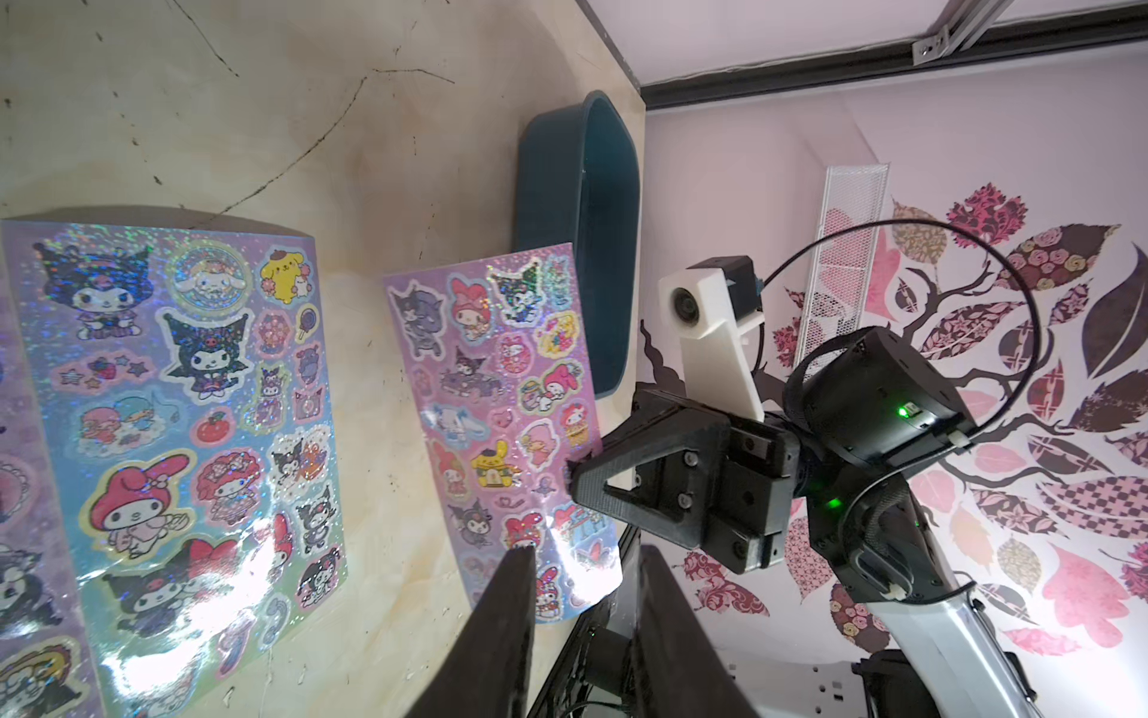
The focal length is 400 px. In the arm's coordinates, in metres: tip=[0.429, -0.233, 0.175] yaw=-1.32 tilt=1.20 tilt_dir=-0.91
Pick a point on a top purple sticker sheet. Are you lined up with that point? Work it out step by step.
Top purple sticker sheet: pixel (488, 318)
Going straight down, the gripper lands at: (211, 468)
Offset right in the picture ≈ 0.046 m
Offset up in the picture ≈ 0.054 m
Picture right, in the arm's axes = (cos(yaw), sin(yaw)) = (cos(-1.32), sin(-1.32)) = (0.248, -0.969)
Picture up, in the arm's axes = (-sin(yaw), cos(yaw)) = (0.969, 0.248)
Move = offset right · picture right + offset up · picture up = 0.046 · (0.248, -0.969) + 0.054 · (0.969, 0.248) = (0.064, -0.031) m
Goal = tip + move = (0.429, -0.233) + (0.064, -0.031) = (0.493, -0.264) m
Length of the move = √(0.064² + (-0.031)²) = 0.071 m
Lined up (within 0.02 m)? 0.071 ≥ 0.02, so no
